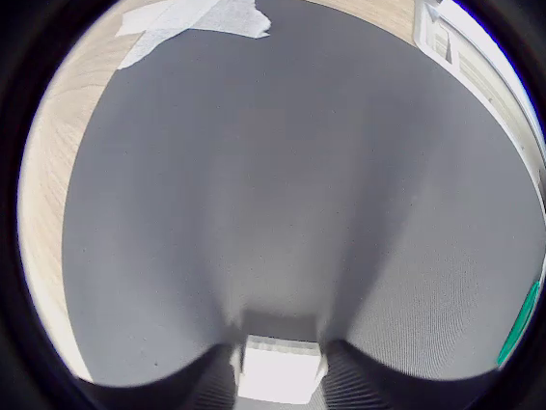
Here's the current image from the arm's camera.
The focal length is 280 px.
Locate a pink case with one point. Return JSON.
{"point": null}
